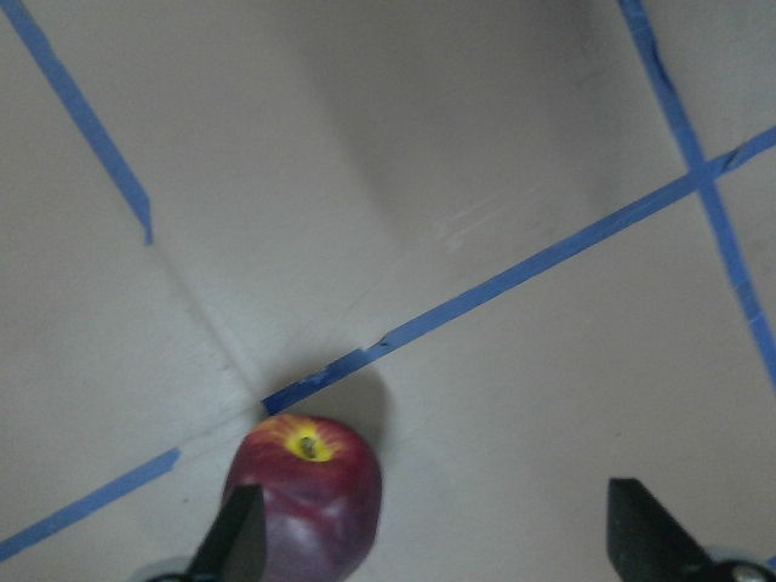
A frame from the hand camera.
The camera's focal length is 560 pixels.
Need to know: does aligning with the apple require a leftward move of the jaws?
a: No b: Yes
b
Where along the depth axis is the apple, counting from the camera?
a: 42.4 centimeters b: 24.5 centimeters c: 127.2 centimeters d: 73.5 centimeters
b
